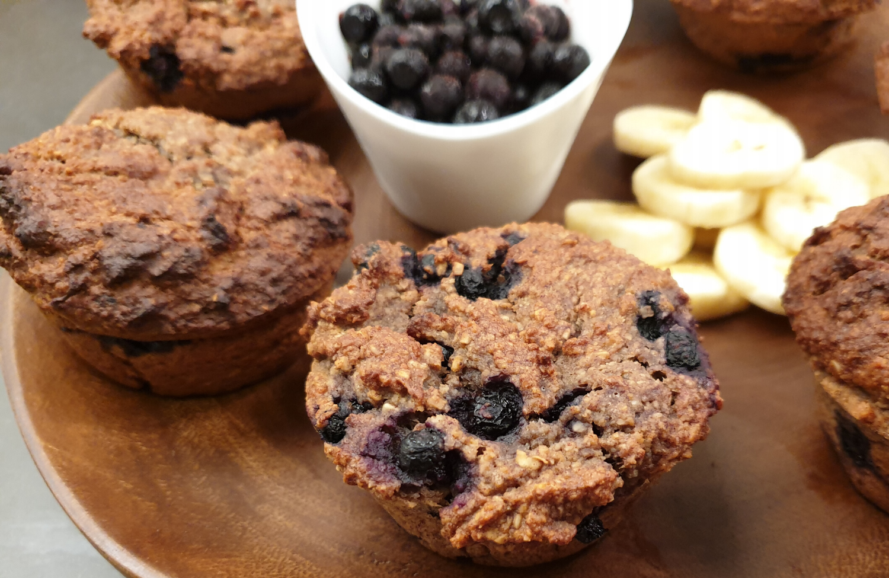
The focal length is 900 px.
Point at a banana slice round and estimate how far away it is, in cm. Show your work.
Position in the image: (737, 155)
Edges: (670, 158), (805, 149)
Size in the image = √((805 - 670)² + (158 - 149)²) = 135 px
Real size ≈ 3.3 cm
Depth = focal length · real size / size in the image = 900 · 3.3 / 135 = 22.0 cm
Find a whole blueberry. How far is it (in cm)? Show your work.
Position in the image: (491, 410)
Edges: (460, 422), (521, 396)
Size in the image = √((521 - 460)² + (422 - 396)²) = 66 px
Real size ≈ 1.1 cm
Depth = focal length · real size / size in the image = 900 · 1.1 / 66 = 15.0 cm
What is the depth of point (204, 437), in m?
0.20
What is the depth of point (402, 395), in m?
0.15
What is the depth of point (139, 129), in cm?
20.3
